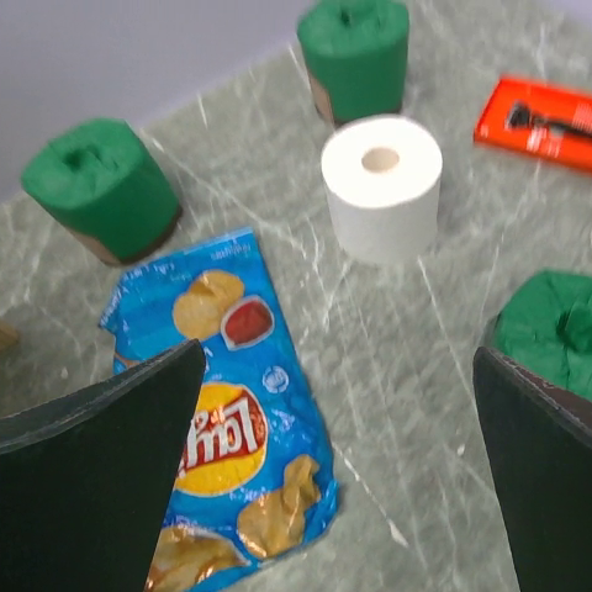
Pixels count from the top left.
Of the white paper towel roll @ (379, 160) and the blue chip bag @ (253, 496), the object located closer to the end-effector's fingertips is the blue chip bag.
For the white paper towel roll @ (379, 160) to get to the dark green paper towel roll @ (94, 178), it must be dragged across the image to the left.
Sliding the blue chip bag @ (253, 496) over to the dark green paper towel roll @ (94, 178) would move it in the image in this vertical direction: up.
